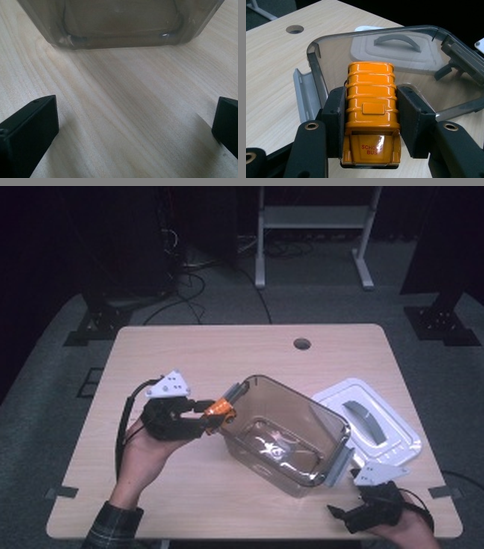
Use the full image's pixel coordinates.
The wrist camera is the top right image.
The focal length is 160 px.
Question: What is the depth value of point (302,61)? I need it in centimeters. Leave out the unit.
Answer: 37.2

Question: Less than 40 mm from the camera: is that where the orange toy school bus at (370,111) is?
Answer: no

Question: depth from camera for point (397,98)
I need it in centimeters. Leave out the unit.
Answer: 10.1

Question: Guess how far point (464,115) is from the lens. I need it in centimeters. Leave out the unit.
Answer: 33.1

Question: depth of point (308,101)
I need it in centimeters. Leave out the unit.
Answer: 18.4

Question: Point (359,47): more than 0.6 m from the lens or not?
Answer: no

